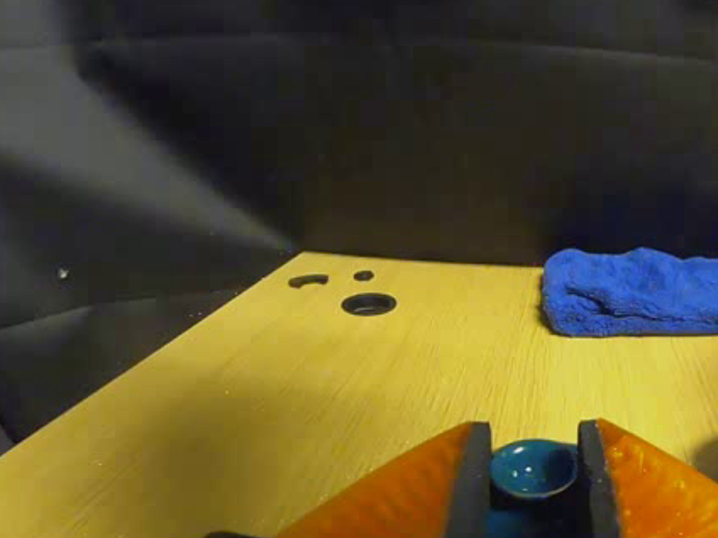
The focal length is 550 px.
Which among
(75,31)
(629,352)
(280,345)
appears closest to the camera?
(629,352)

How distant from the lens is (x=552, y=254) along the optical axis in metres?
0.589

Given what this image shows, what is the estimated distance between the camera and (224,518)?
0.267 meters

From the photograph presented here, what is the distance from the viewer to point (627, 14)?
395mm

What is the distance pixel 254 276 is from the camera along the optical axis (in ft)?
2.360

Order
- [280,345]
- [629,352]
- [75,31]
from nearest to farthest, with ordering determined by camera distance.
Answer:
[629,352] < [280,345] < [75,31]

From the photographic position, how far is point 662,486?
99 mm

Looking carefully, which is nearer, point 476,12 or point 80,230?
point 476,12

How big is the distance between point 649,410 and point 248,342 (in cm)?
33.1

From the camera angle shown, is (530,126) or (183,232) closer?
(530,126)

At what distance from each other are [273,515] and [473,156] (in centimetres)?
42.7

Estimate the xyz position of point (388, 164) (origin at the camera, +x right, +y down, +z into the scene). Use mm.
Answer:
(30, -126, 575)

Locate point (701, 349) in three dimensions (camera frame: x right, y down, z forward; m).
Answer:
(0.281, 0.090, 0.390)

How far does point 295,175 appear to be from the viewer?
61.5 centimetres

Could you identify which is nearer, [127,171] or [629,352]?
[629,352]

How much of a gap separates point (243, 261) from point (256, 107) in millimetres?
238

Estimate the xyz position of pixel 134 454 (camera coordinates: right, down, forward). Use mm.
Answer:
(-154, 139, 317)

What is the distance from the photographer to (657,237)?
20.65 inches

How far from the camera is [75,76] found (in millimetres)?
572

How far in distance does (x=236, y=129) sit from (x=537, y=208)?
0.352 m

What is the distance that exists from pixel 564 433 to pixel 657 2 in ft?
1.402

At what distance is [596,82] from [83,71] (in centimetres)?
59.4

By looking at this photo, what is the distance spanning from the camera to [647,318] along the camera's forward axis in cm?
43.1
